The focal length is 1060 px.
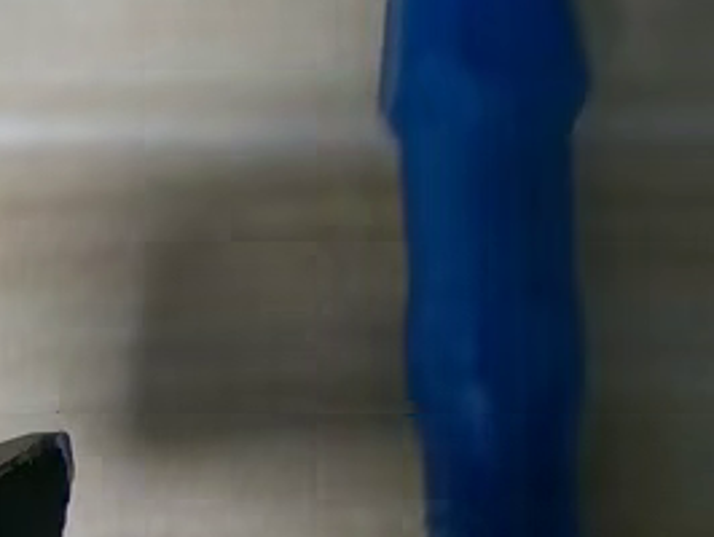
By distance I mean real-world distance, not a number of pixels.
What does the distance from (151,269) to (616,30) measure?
0.06m

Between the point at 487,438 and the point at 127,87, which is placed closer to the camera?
the point at 487,438

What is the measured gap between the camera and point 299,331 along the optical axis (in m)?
0.12

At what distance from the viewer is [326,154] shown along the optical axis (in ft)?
0.42

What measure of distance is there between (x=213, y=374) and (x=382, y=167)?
3.1cm

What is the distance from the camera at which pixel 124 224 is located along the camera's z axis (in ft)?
0.41

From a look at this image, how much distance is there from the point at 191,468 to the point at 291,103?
4.4cm

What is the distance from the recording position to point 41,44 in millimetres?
129

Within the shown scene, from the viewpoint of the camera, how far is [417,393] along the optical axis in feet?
0.37

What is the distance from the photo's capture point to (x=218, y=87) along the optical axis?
0.13m

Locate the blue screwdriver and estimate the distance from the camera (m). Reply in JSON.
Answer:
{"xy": [484, 240], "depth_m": 0.109}

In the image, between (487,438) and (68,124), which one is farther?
(68,124)

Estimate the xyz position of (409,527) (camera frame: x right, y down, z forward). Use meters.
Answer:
(0.006, 0.030, 0.120)

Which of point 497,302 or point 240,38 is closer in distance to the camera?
point 497,302

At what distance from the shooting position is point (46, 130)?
0.418ft

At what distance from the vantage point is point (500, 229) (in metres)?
0.11

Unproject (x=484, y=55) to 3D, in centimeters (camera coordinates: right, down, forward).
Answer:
(1.3, -2.1, 11.1)
